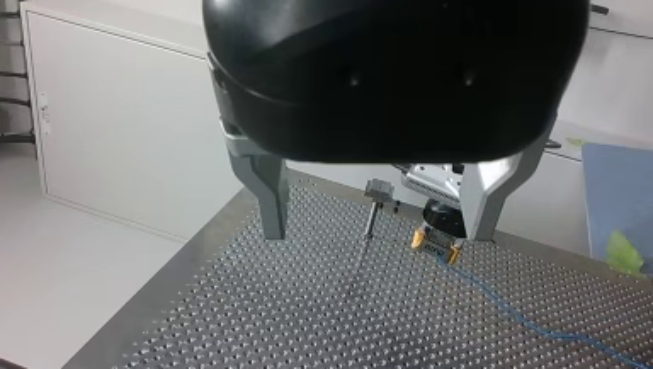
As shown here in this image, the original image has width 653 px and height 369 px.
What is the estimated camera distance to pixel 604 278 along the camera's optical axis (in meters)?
0.922

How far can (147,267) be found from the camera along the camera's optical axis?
1766 millimetres

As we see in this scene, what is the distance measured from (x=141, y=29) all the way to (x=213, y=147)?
400mm

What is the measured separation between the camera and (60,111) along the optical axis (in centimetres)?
175.6

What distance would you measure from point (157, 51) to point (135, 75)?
0.118 meters

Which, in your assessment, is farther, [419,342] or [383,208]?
[383,208]

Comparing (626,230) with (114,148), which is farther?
(114,148)

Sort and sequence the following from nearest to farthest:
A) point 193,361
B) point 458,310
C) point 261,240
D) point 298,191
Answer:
1. point 193,361
2. point 458,310
3. point 261,240
4. point 298,191

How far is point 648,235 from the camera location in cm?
109.4

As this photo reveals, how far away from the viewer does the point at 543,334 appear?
755 mm

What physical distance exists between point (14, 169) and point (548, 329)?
6.979 ft

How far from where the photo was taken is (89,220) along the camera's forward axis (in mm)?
1935

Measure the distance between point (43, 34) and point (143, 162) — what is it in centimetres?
48.1

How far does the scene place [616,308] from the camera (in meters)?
0.846

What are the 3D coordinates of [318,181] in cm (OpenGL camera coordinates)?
(-1.5, 0.7, -104.7)

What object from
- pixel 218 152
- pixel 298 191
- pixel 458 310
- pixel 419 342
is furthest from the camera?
pixel 218 152

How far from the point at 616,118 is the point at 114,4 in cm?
157.5

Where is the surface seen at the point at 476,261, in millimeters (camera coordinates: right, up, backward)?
(264, -134, -896)

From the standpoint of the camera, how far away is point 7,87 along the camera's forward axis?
6.589 ft

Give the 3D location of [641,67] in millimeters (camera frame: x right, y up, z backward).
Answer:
(806, 300, -1315)

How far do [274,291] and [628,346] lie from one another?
1.768ft

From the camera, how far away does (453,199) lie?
59.8 cm

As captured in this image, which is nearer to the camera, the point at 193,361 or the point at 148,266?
the point at 193,361
